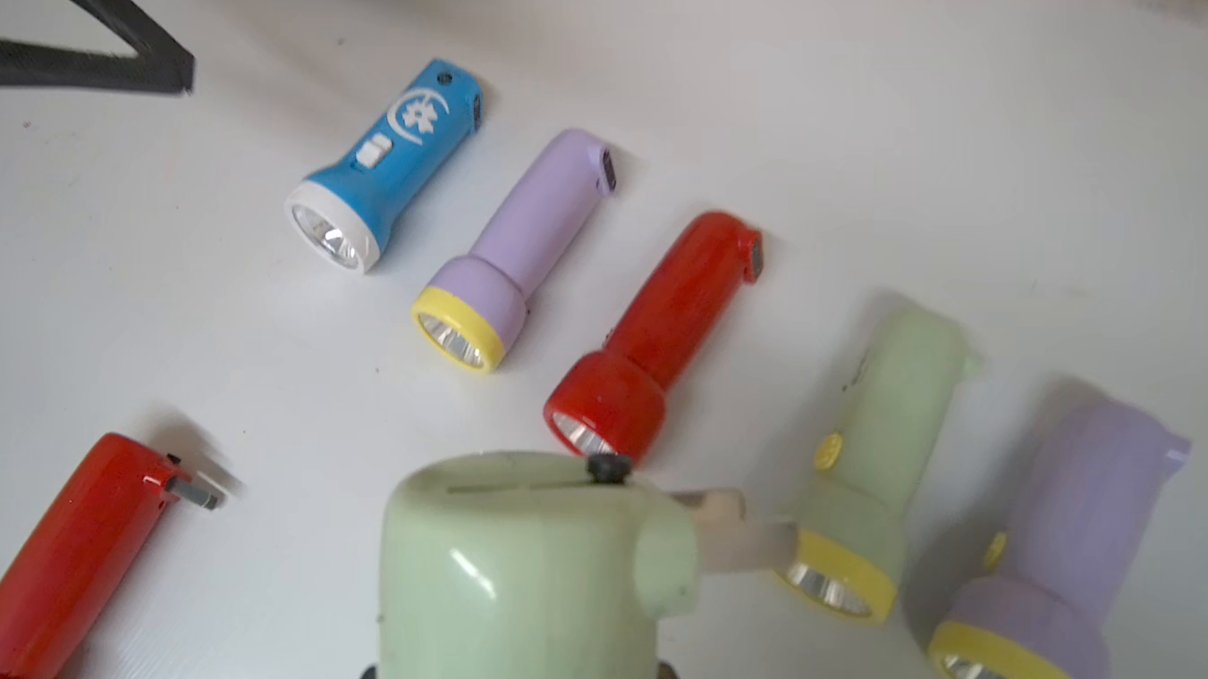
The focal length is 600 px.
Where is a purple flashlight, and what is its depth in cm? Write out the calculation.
Location: (468, 312)
Opposite edges: (443, 351), (601, 140)
Size in pixels = sqrt((601 - 443)**2 + (351 - 140)**2) = 264 px
Physical size ~ 12.2 cm
Depth = focal length * physical size / size in pixels = 600 * 12.2 / 264 = 27.7 cm
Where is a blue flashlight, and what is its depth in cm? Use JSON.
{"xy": [350, 200], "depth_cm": 27.7}
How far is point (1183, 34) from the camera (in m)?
0.330
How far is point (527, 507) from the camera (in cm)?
7.1
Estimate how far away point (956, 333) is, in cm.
25.5
